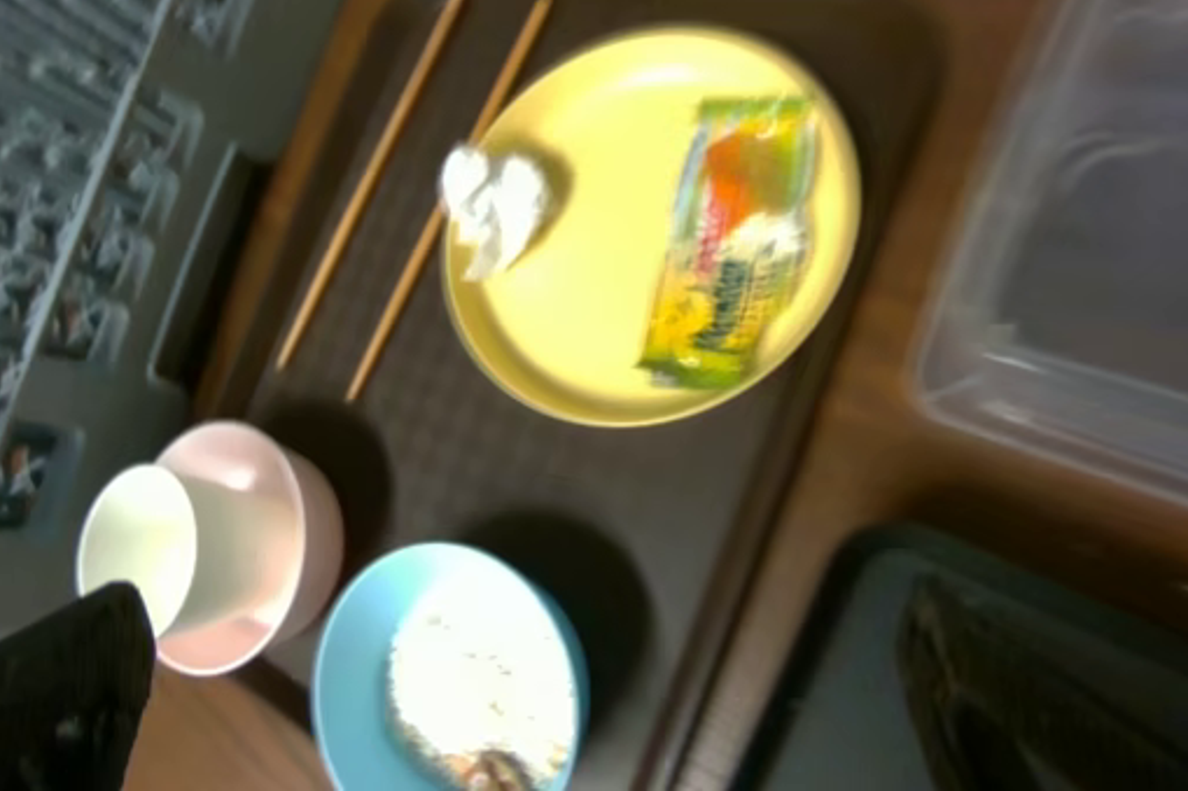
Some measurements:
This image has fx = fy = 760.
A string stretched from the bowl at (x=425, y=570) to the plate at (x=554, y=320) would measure 0.128 m.
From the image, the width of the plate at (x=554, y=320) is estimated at 0.188 m.
